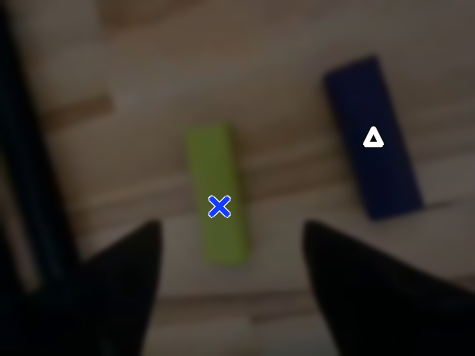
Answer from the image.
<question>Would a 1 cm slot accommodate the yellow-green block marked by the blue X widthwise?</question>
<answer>No</answer>
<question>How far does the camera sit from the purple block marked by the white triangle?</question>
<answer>14.8 cm, roughly.</answer>
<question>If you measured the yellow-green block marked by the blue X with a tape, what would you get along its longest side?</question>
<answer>It's about 7.6 cm long.</answer>
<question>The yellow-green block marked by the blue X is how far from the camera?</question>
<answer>That's 17.5 cm.</answer>
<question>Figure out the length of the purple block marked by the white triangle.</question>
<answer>It's about 7.4 cm long.</answer>
